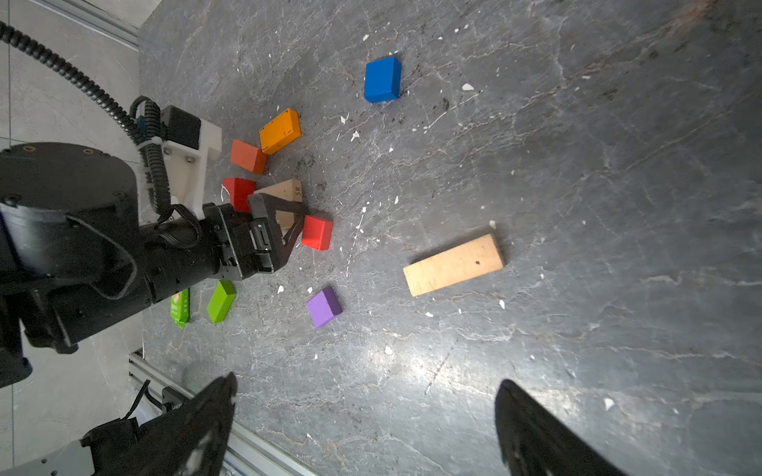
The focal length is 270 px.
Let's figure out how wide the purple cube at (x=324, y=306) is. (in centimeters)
3.5
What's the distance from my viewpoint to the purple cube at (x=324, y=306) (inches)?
11.0
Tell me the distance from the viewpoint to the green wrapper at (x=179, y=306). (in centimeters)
46.6
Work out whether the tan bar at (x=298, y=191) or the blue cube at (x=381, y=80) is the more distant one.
tan bar
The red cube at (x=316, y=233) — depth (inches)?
11.2
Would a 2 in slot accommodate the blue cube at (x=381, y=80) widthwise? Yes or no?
Yes.
